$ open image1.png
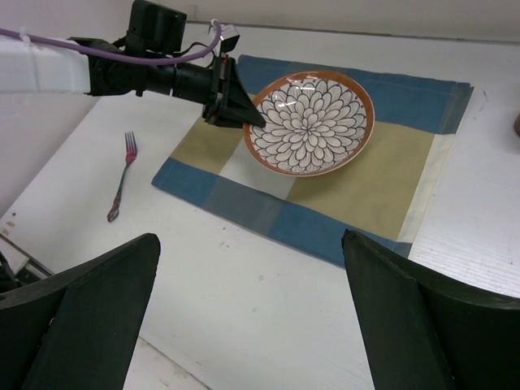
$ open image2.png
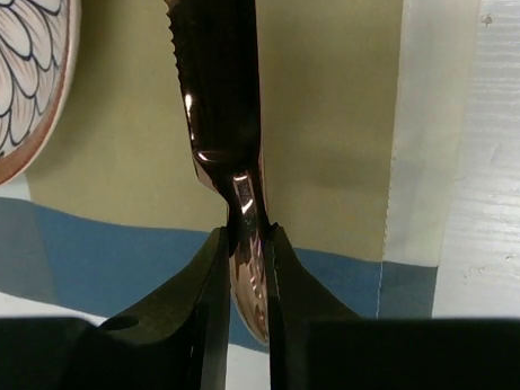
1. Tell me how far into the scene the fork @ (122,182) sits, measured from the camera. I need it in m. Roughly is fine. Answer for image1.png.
0.65m
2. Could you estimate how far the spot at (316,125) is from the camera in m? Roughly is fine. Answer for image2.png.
0.16m
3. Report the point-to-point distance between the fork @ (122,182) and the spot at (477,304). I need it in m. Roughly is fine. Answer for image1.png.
0.68m
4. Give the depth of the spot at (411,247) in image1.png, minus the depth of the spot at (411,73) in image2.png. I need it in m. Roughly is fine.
0.29m
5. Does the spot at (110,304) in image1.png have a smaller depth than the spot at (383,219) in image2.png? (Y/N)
Y
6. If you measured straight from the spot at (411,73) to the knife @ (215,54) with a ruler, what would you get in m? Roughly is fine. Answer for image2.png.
0.08m
